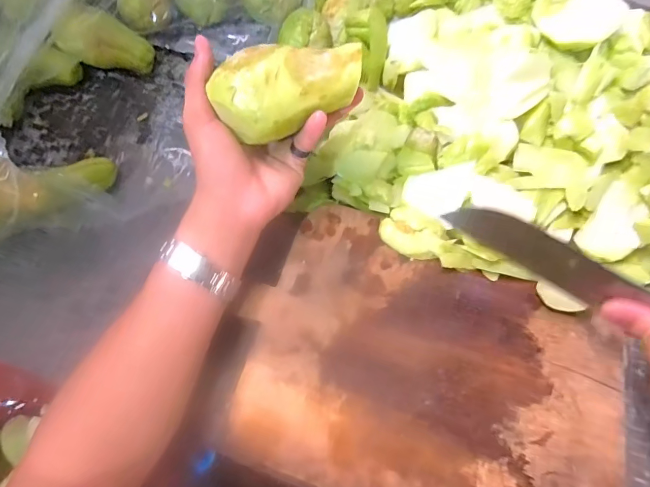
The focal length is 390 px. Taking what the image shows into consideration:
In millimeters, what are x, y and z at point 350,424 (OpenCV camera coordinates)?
(19, 141, 304)

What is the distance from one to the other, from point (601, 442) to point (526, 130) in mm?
272

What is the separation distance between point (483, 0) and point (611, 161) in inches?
8.43

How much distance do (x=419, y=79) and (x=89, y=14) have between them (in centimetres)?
36.3

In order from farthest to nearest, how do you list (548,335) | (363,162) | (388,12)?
1. (388,12)
2. (363,162)
3. (548,335)

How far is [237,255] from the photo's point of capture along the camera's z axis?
0.304 m

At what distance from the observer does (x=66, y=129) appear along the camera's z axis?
1.436 ft

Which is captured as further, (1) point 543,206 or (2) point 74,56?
(2) point 74,56

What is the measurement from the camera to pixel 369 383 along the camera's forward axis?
1.044ft

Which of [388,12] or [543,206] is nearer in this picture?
[543,206]

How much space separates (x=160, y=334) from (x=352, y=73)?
0.237m

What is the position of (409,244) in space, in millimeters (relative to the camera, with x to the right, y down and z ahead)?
(76, 1, 367)

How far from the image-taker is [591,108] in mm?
383

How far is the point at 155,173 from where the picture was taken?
1.369 ft

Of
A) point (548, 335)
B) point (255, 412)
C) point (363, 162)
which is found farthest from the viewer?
point (363, 162)

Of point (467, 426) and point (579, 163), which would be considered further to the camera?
point (579, 163)

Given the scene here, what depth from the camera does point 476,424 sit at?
0.312m

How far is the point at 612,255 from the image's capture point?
0.376 m

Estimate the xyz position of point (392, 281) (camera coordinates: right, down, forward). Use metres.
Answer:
(0.059, 0.035, 0.357)

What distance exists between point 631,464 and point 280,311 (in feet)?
1.020

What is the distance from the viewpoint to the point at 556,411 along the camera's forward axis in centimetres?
32.0

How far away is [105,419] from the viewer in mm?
256

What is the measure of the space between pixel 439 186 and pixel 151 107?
13.74 inches
